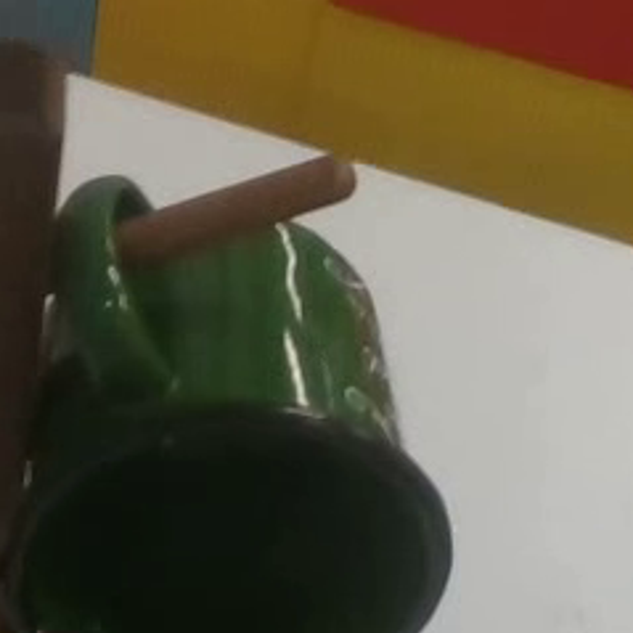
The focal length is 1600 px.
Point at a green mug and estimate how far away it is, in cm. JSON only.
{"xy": [231, 515], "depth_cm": 37.0}
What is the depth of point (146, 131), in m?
0.751
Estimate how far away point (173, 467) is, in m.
0.378
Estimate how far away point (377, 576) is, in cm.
33.8
